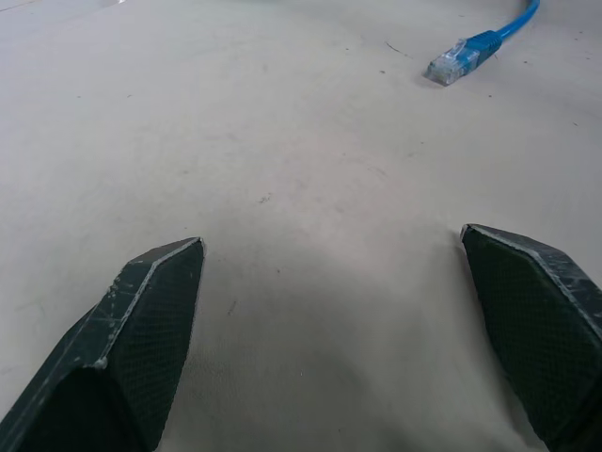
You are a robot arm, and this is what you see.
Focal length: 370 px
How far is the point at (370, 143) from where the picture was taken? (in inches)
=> Roughly 5.3 inches
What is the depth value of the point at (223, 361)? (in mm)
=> Roughly 87 millimetres
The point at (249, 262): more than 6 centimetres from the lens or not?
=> Yes
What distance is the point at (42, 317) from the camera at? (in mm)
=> Roughly 94 millimetres
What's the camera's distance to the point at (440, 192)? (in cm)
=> Roughly 11.8 centimetres
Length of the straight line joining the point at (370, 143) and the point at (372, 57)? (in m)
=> Roughly 0.062 metres
